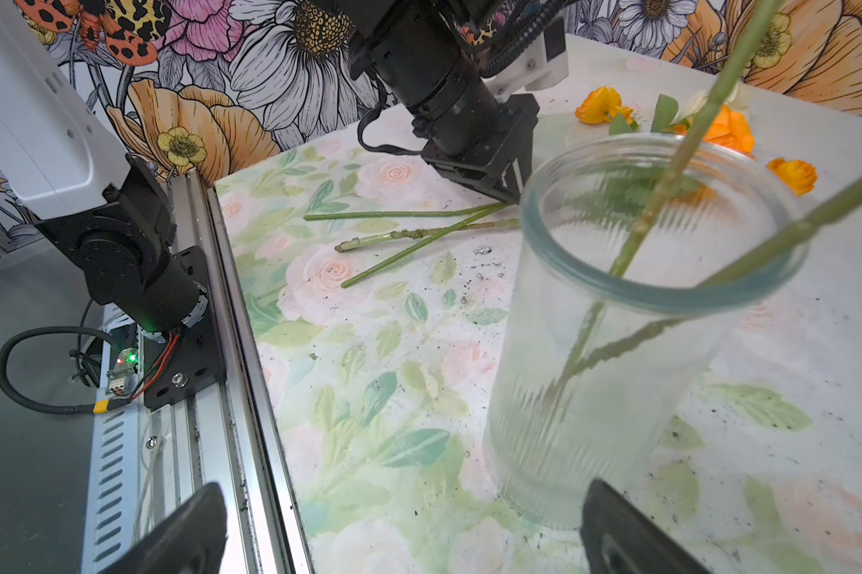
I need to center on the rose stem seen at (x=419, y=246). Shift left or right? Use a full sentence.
In this image, the rose stem seen at (x=419, y=246) sits on the gripper's right.
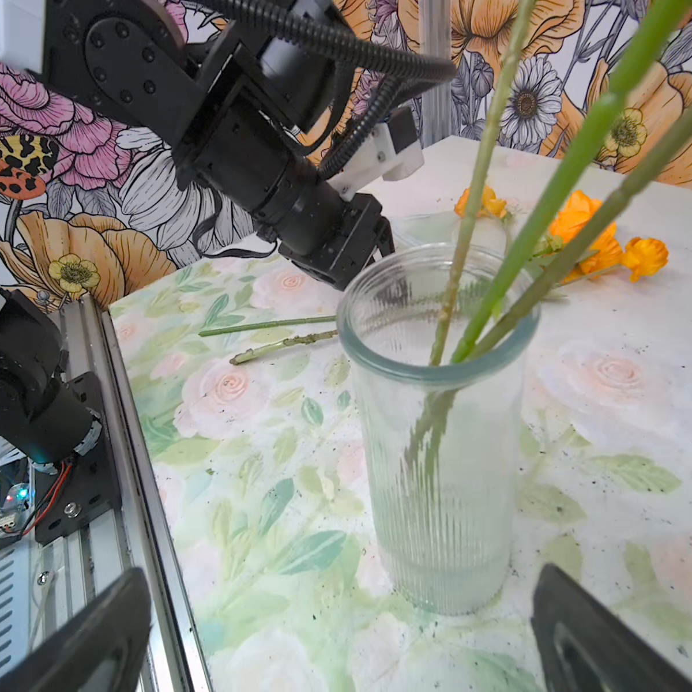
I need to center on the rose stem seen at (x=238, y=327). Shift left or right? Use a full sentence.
In this image, the rose stem seen at (x=238, y=327) sits on the gripper's left.
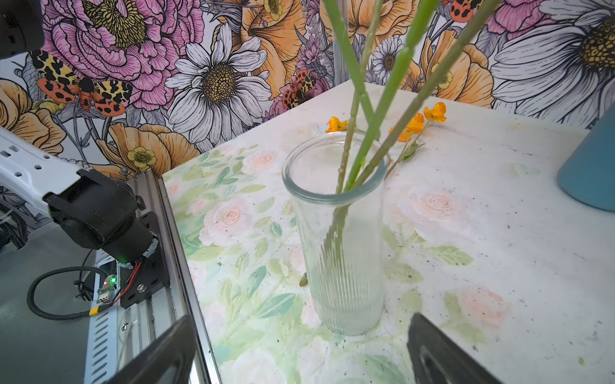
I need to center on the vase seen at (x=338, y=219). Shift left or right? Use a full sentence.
In this image, the vase seen at (x=338, y=219) sits on the gripper's right.
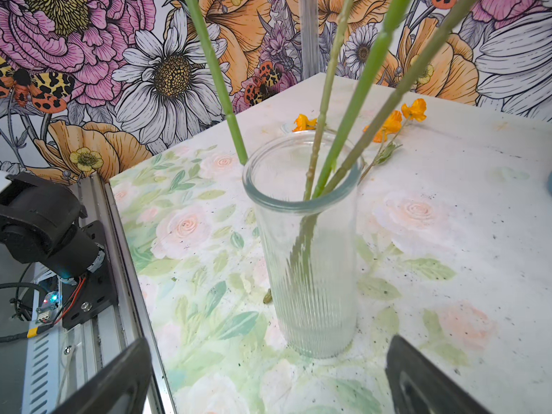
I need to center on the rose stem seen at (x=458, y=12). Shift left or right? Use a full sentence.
In this image, the rose stem seen at (x=458, y=12) sits on the gripper's right.
